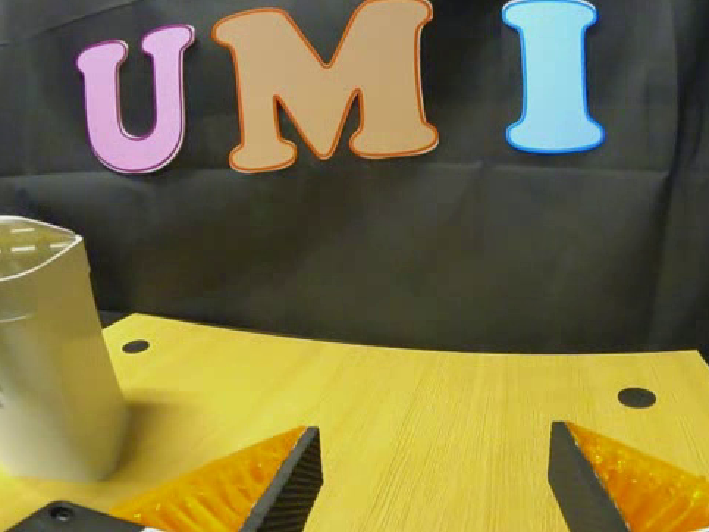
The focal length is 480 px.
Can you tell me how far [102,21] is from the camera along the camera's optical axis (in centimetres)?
76.3

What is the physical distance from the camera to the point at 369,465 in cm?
50.2

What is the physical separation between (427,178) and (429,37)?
0.828 feet

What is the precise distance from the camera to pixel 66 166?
86.1 cm

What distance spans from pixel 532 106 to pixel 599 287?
34.2cm

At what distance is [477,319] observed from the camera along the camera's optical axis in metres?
0.78

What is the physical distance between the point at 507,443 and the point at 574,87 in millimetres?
570

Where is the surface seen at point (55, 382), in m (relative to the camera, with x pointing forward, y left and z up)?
(0.408, 0.310, -0.133)

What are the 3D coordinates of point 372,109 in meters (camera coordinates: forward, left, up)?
(0.720, -0.023, 0.277)

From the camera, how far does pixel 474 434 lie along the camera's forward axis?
21.47 inches

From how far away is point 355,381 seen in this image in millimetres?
699

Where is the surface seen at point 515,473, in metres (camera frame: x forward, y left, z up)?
(0.461, -0.169, -0.259)

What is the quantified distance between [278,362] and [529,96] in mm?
613

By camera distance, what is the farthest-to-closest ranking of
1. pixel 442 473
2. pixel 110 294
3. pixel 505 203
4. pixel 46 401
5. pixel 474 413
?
pixel 110 294 → pixel 505 203 → pixel 474 413 → pixel 442 473 → pixel 46 401

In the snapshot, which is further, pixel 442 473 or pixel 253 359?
pixel 253 359

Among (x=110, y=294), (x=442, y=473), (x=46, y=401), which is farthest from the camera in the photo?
(x=110, y=294)

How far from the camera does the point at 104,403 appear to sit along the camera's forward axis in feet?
1.62

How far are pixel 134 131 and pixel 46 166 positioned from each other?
0.25m

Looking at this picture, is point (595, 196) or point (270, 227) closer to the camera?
point (595, 196)

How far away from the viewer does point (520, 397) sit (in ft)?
2.01

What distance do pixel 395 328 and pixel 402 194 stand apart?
0.26 m

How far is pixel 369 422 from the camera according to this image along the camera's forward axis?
589 millimetres

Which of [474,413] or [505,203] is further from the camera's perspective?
[505,203]
